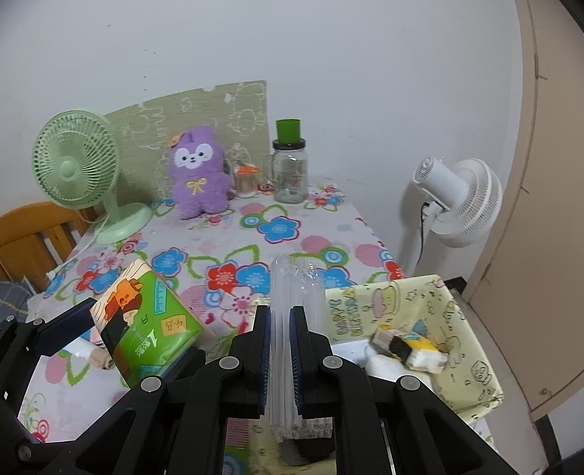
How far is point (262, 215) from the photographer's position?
0.533 metres

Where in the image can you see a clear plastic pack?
(295, 298)

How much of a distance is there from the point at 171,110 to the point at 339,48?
45.7 centimetres

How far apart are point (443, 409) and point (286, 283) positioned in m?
0.106

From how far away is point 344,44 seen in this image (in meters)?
0.499

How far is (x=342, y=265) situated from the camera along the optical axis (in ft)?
1.296

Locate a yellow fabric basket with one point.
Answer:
[471, 338]

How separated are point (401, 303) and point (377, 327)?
0.129 ft

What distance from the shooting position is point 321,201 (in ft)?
1.898

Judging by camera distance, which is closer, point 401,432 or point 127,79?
point 401,432

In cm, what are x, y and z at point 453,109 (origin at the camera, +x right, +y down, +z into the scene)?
(55.3, -43.9, 63.5)

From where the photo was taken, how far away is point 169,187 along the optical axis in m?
0.628

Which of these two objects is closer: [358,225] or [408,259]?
[358,225]

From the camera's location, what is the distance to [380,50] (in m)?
0.514

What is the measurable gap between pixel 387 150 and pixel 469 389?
0.688 metres

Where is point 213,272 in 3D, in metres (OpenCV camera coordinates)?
(-0.127, 0.056, 0.391)

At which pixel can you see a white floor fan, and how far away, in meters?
[459,200], 0.595 meters

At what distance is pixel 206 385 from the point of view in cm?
6.4

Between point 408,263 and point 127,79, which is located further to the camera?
point 408,263

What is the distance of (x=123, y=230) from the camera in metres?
0.486
